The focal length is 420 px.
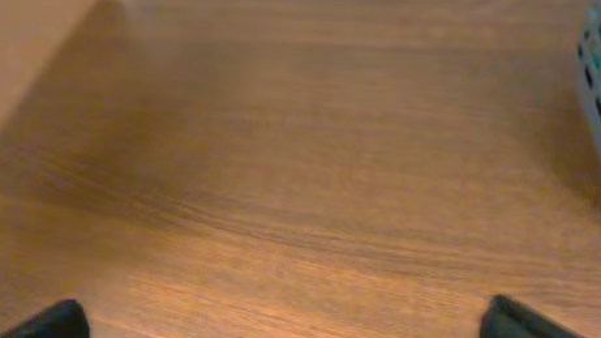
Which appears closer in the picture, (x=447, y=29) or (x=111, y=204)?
(x=111, y=204)

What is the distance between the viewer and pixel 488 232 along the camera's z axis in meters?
0.36

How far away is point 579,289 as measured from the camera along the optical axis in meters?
0.32

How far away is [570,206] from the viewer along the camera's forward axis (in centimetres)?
35.8

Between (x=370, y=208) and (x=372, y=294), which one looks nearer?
(x=372, y=294)

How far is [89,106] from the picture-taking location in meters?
0.55

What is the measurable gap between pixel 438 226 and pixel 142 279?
277mm

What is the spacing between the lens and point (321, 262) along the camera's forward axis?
372 mm

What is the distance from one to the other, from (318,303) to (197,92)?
303mm

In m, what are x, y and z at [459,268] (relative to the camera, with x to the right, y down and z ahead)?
(0.130, 0.081, 0.348)

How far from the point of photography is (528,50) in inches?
18.03

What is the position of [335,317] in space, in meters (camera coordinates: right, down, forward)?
(0.029, 0.122, 0.345)

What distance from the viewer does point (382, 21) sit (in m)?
0.53

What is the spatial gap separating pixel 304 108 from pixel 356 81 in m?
0.07

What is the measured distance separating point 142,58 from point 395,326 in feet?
1.56

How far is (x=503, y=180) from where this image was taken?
0.38m

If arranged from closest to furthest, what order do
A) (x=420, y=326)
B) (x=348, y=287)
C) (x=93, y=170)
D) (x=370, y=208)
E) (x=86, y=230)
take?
(x=420, y=326), (x=348, y=287), (x=370, y=208), (x=86, y=230), (x=93, y=170)

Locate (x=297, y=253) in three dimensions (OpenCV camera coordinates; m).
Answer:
(-0.003, 0.077, 0.382)

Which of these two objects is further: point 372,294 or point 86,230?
point 86,230

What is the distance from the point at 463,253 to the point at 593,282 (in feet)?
0.31

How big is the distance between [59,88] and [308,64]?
354mm

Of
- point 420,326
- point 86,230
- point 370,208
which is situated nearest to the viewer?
point 420,326

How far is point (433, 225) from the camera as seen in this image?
0.37 m
